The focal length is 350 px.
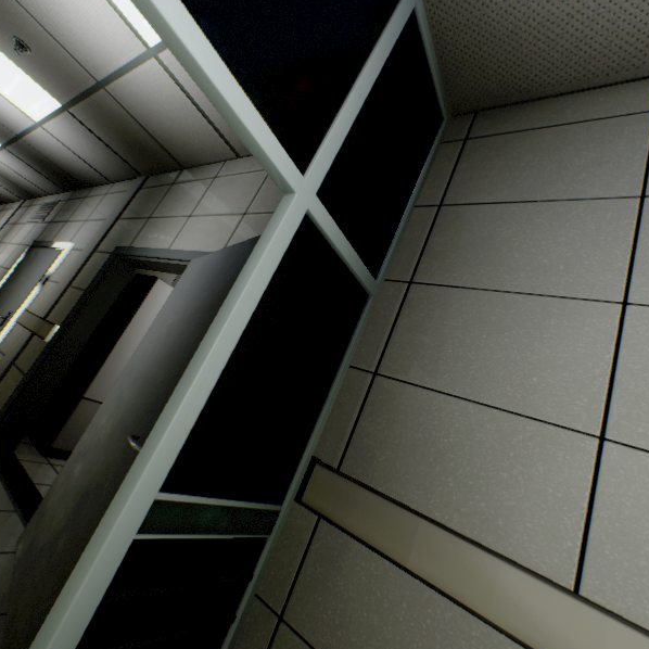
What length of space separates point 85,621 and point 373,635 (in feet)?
2.75

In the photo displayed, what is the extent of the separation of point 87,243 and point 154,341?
3.17m

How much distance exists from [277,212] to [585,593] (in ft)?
4.75

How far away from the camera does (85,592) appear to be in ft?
2.88

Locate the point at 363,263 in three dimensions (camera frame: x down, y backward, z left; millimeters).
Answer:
(-285, -1599, -180)

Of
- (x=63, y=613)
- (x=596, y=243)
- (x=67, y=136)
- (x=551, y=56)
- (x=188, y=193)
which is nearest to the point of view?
(x=63, y=613)

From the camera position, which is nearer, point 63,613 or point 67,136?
point 63,613

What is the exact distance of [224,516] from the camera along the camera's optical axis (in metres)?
1.21

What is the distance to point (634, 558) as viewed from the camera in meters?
0.92

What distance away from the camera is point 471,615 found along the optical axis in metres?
1.04

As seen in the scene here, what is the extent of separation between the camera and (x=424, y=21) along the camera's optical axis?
1.68m

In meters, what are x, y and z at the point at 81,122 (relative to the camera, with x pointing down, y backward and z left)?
(-2.31, -3.97, 2.76)

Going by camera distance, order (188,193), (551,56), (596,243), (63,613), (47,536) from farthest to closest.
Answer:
(188,193) → (47,536) → (551,56) → (596,243) → (63,613)

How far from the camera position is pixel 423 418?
4.49 ft

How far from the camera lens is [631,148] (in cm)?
144

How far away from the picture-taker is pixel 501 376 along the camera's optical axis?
129 centimetres

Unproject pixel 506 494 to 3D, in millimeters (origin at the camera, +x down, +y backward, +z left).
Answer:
(550, -1127, -591)

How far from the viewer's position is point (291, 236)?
1216 millimetres

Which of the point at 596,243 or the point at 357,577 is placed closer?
the point at 357,577

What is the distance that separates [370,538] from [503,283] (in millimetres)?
1121

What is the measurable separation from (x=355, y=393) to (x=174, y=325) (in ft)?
3.91

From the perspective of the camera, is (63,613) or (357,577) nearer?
(63,613)

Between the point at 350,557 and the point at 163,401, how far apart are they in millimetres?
998
